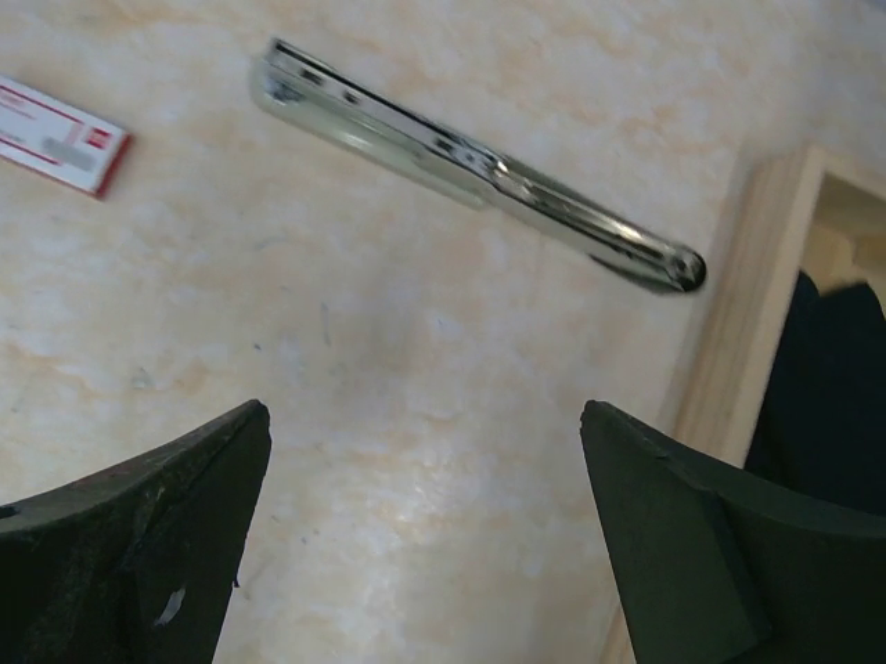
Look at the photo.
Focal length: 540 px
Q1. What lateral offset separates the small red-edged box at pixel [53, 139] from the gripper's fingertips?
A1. 19.6 cm left

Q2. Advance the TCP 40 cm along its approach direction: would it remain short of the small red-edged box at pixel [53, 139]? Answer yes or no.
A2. No

